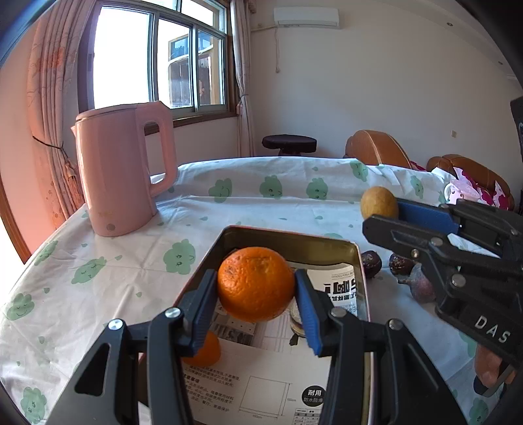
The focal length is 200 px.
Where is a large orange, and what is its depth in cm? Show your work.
Position in the image: (255, 276)
Edge pixels: (217, 284), (294, 284)
Apparent span = 294 - 217 = 77 px
True span ~ 4.2 cm
Distance = focal length * true span / apparent span = 200 * 4.2 / 77 = 10.9 cm
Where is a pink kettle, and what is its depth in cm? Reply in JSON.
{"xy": [118, 189], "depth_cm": 26.4}
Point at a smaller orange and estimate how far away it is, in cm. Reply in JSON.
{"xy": [209, 353], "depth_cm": 12.2}
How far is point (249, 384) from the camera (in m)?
0.12
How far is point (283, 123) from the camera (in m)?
2.28
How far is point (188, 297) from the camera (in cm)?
8.9
